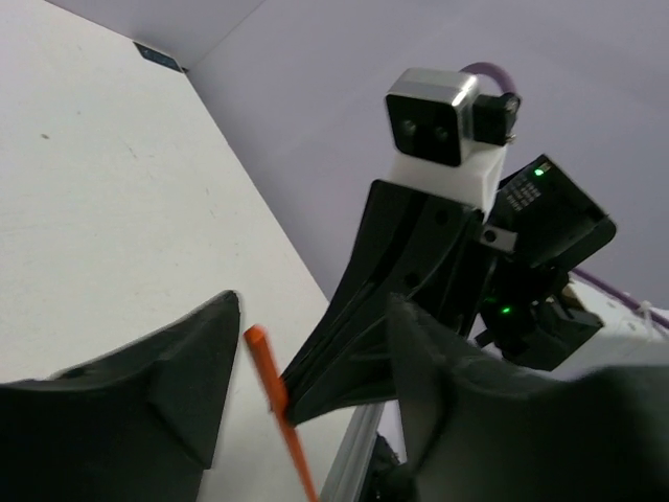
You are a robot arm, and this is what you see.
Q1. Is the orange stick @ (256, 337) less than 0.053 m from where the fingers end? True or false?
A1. True

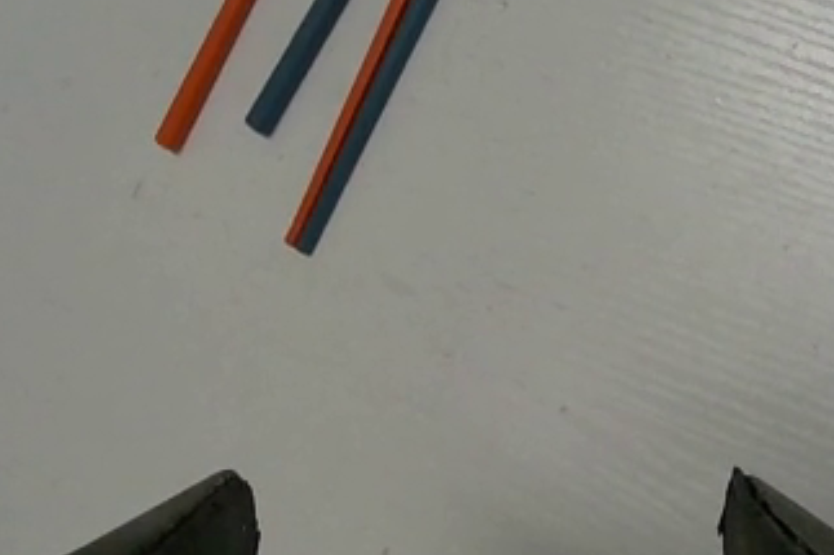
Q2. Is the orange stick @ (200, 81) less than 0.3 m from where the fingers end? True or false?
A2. True

